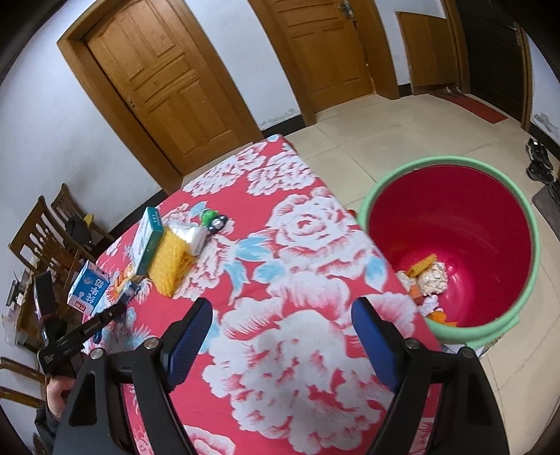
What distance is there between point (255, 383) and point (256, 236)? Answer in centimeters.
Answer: 15.1 centimeters
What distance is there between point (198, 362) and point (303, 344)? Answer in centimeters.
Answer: 10.6 centimeters
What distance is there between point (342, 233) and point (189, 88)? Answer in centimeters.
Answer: 183.3 centimeters
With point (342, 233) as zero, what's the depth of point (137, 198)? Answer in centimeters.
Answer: 146.4 centimeters
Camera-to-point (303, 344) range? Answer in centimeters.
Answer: 15.1 centimeters
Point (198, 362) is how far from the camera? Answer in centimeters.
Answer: 17.3 centimeters
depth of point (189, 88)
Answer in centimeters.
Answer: 128.3 centimeters
